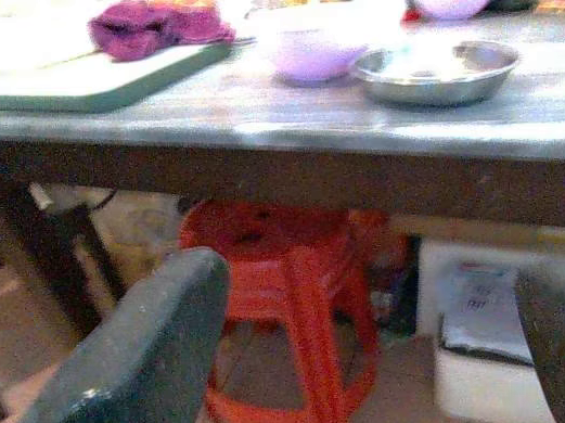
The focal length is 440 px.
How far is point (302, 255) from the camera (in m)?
0.67
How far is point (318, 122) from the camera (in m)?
0.39
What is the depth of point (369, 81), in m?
0.41
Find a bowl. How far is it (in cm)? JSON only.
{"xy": [488, 62], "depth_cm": 43.6}
